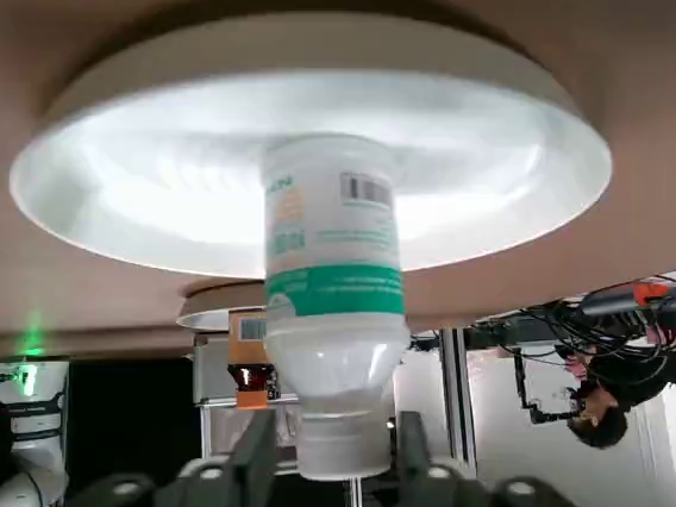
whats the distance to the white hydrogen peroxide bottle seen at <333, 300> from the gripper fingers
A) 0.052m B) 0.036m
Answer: A) 0.052m
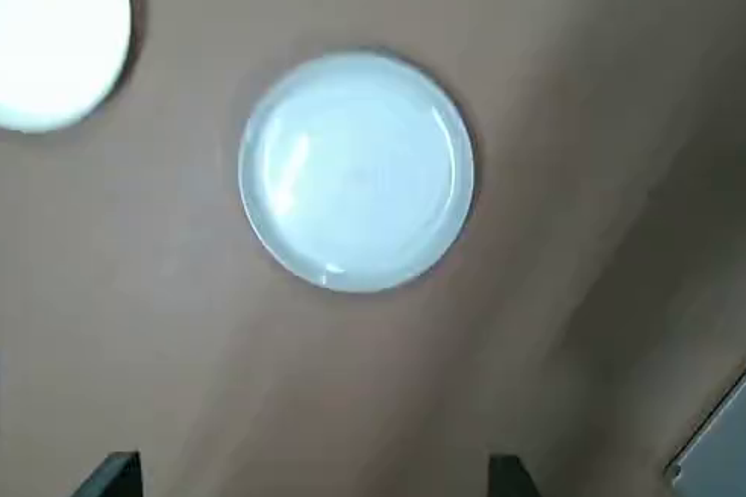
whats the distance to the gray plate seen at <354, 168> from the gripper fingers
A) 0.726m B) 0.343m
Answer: B) 0.343m
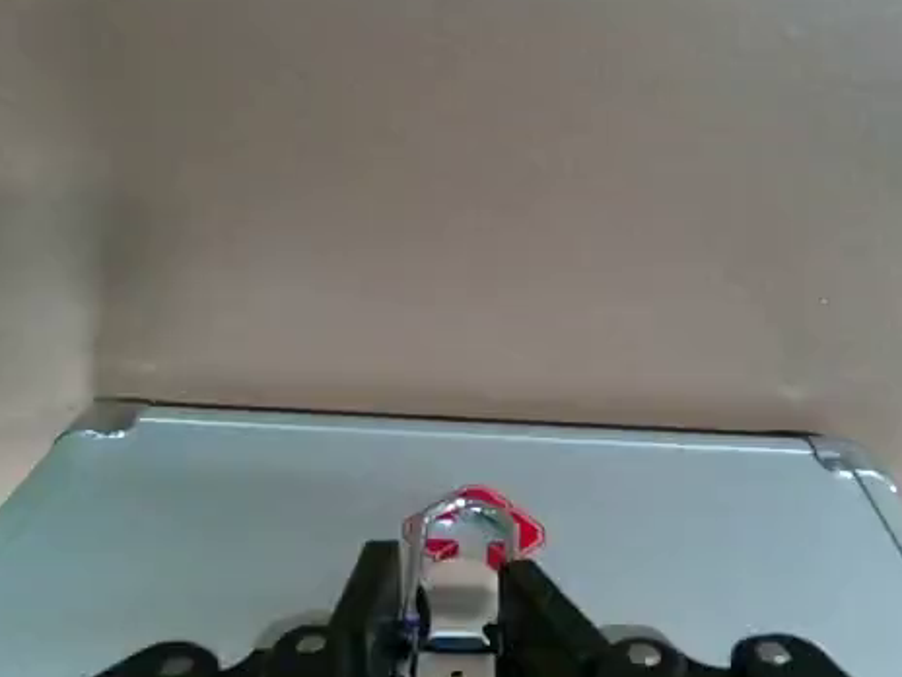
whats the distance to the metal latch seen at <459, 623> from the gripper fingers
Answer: 0.008m
